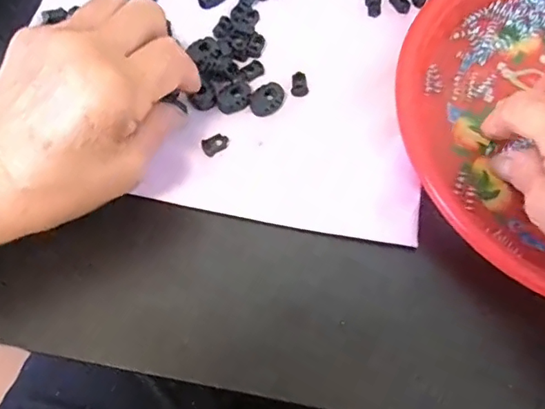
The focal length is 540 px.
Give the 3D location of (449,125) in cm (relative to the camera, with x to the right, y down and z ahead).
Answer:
(10.6, -4.8, 32.3)

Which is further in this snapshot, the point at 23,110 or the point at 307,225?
the point at 307,225

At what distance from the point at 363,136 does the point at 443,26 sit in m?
0.09

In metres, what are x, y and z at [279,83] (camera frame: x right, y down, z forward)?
(0.005, -0.076, 0.336)

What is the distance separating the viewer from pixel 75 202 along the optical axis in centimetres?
24.8

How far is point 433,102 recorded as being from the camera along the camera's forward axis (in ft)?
1.07

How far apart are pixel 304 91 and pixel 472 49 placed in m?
0.11

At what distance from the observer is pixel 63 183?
0.774 feet

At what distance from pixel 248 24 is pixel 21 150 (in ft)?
0.59

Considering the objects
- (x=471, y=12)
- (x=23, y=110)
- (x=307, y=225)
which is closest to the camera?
(x=23, y=110)

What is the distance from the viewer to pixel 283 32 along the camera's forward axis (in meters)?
0.35

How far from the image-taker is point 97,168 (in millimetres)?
240

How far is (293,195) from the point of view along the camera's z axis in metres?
0.31

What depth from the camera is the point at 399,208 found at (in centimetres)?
29.9

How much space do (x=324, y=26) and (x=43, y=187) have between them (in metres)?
0.21

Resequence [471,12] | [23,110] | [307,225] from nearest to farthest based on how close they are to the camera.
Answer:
1. [23,110]
2. [307,225]
3. [471,12]

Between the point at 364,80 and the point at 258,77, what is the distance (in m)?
0.07

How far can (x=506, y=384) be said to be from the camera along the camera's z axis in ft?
1.48

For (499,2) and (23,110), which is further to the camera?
(499,2)

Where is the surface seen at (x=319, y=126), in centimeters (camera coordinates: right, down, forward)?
(2.8, -4.7, 32.8)

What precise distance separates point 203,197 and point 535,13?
25.1 cm

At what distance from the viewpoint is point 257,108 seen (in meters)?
0.33
